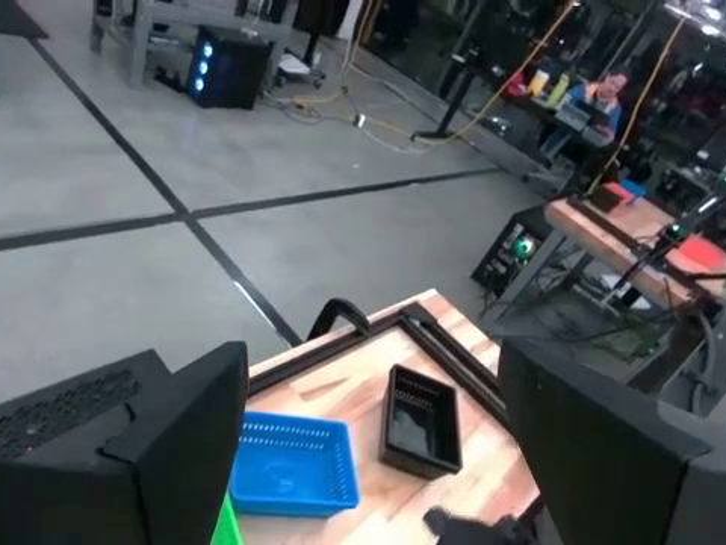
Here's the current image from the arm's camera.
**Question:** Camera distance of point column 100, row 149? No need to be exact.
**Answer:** Roughly 2.6 meters

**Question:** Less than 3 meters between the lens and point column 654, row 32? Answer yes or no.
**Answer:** No

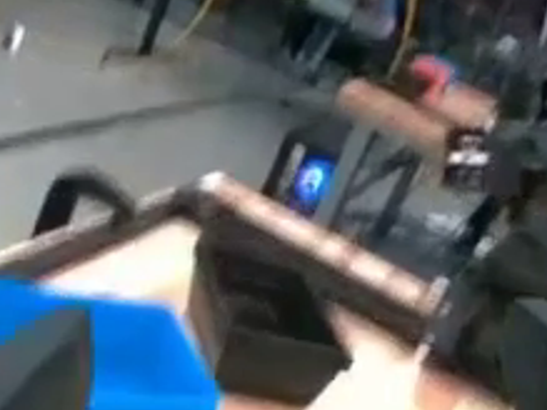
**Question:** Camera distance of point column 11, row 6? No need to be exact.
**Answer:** Roughly 5.2 meters

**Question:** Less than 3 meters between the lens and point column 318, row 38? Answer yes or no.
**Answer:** No

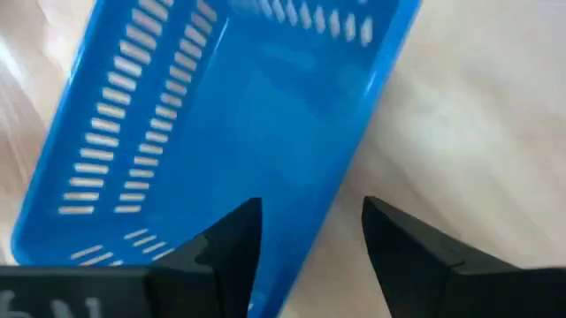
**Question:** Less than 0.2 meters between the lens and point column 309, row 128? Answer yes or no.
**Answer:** Yes

